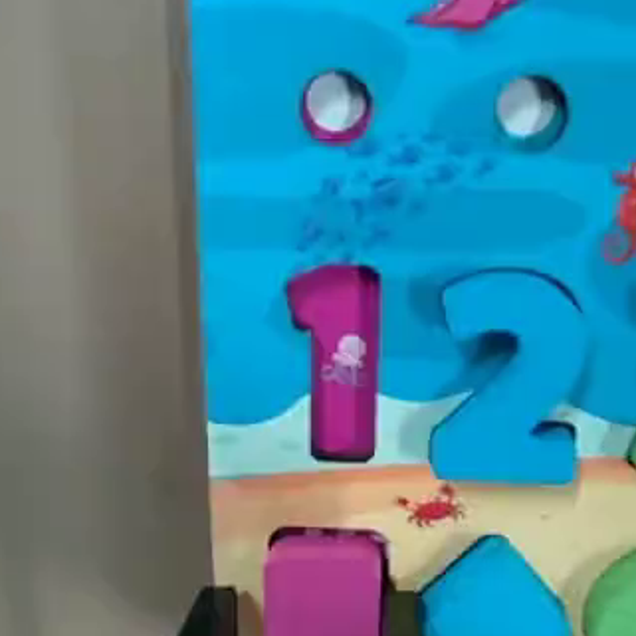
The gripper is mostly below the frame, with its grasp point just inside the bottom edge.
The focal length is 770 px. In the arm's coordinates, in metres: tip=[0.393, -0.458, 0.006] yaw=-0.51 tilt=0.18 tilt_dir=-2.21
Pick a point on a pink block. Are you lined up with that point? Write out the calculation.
Pink block: pixel (321, 577)
Spot straight below the gripper: (313, 628)
Error right in the image: about 0.003 m
Error up in the image: about 0.019 m
Image right, in the arm's axes = (cos(yaw), sin(yaw)) = (cos(-0.51), sin(-0.51)) = (0.873, -0.488)
Image up, in the arm's axes = (-sin(yaw), cos(yaw)) = (0.488, 0.873)
Move = error right * image right + error up * image up = 0.003 * (0.873, -0.488) + 0.019 * (0.488, 0.873) = (0.012, 0.015) m
Goal = tip + move = (0.393, -0.458) + (0.012, 0.015) = (0.405, -0.443) m
Distance to move = sqrt(0.012^2 + 0.015^2) = 0.019 m
Lined up (within 0.02 m)? 0.019 < 0.02, so yes
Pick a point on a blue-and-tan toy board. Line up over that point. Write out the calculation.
Blue-and-tan toy board: pixel (591, 189)
Spot straight below the gripper: (313, 628)
Error right in the image: about 0.049 m
Error up in the image: about 0.087 m
Image right, in the arm's axes = (cos(yaw), sin(yaw)) = (cos(-0.51), sin(-0.51)) = (0.873, -0.488)
Image up, in the arm's axes = (-sin(yaw), cos(yaw)) = (0.488, 0.873)
Move = error right * image right + error up * image up = 0.049 * (0.873, -0.488) + 0.087 * (0.488, 0.873) = (0.085, 0.052) m
Goal = tip + move = (0.393, -0.458) + (0.085, 0.052) = (0.478, -0.406) m
Distance to move = sqrt(0.085^2 + 0.052^2) = 0.100 m
Lined up to begin with (within 0.02 m)? 0.100 >= 0.02, so no
